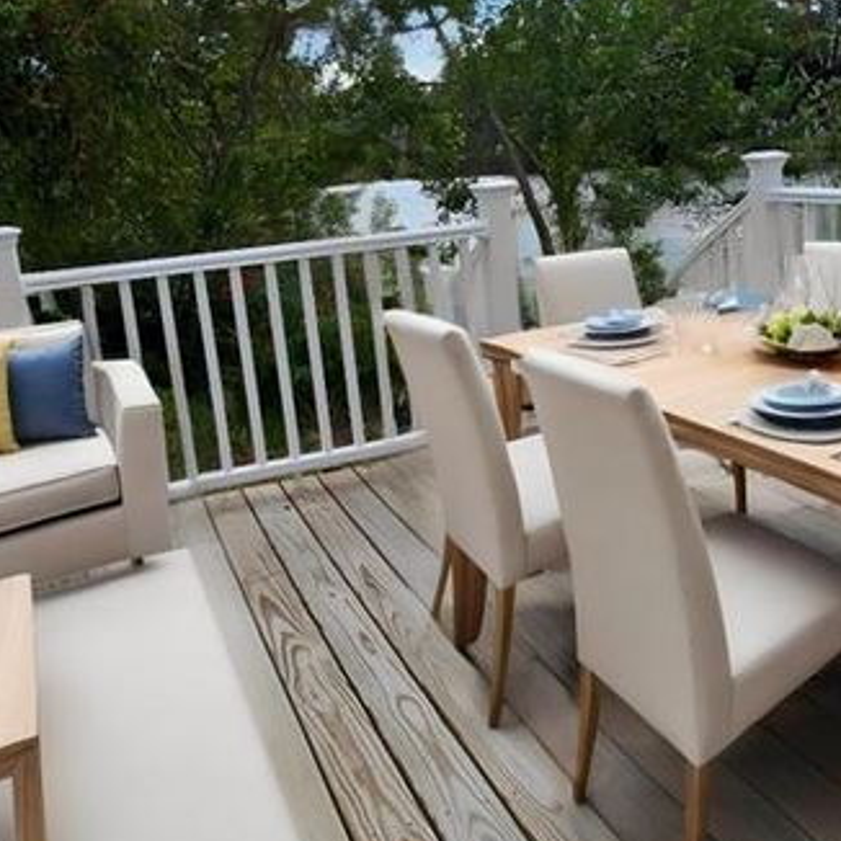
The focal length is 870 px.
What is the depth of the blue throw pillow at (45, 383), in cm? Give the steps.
Opposite edges: (44, 342), (54, 442)
Actual size ≈ 34.5 cm
Size in the image = √((54 - 44)² + (442 - 342)²) = 100 px
Depth = focal length · actual size / size in the image = 870 · 34.5 / 100 = 300.1 cm
